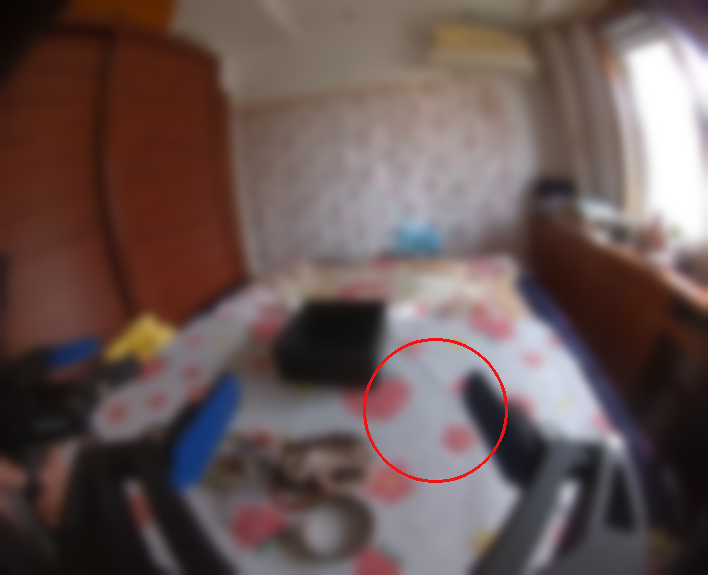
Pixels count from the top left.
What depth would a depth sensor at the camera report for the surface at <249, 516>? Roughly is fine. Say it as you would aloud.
sixteen centimetres
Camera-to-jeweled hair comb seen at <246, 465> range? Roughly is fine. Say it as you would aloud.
nineteen centimetres
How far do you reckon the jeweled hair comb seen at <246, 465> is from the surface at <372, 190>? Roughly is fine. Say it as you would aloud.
two hundred ten centimetres
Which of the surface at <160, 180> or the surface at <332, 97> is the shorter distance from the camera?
the surface at <160, 180>
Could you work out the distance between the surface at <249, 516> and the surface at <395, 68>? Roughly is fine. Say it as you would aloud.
two hundred forty-nine centimetres
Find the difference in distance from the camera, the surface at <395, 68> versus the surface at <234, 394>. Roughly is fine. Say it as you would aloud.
one hundred forty-seven centimetres
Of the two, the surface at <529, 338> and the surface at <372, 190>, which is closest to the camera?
the surface at <529, 338>
